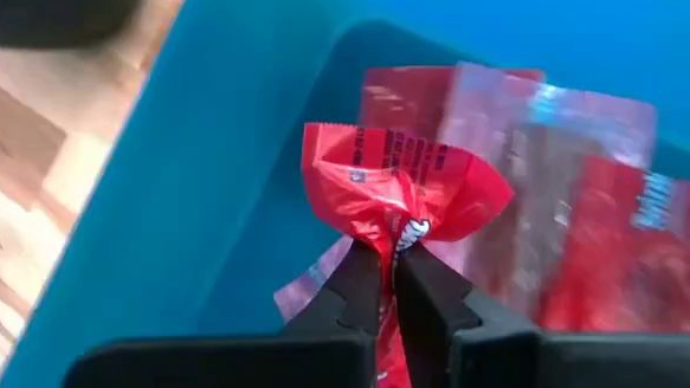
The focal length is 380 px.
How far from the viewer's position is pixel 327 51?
0.487ft

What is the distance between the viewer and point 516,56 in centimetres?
13.2

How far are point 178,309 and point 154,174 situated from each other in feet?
0.209

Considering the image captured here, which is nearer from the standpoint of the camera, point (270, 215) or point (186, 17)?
point (186, 17)

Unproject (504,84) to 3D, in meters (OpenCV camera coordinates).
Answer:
(0.052, -0.035, 0.122)

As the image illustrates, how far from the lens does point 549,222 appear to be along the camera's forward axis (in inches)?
4.67

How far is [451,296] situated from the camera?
0.230 feet

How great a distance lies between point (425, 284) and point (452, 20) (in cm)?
10.4

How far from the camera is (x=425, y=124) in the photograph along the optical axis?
0.128 metres

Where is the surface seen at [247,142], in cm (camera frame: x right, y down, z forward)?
(-3.4, -1.8, 13.4)

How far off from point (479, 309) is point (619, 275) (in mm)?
71

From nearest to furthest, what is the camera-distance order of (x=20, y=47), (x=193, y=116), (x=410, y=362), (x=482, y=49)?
(x=410, y=362)
(x=193, y=116)
(x=482, y=49)
(x=20, y=47)

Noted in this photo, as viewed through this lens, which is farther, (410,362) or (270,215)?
(270,215)

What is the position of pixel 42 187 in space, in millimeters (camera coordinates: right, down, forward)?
(-147, -3, 189)

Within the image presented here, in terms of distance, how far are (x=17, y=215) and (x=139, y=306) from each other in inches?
4.64

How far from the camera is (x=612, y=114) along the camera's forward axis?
0.113 metres

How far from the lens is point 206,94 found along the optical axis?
10.9 cm

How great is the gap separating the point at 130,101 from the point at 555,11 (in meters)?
0.180

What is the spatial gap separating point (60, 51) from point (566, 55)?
22.5cm

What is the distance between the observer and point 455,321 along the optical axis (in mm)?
62

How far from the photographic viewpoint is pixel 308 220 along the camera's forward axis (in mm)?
151

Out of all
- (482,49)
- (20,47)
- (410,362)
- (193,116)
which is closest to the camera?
(410,362)
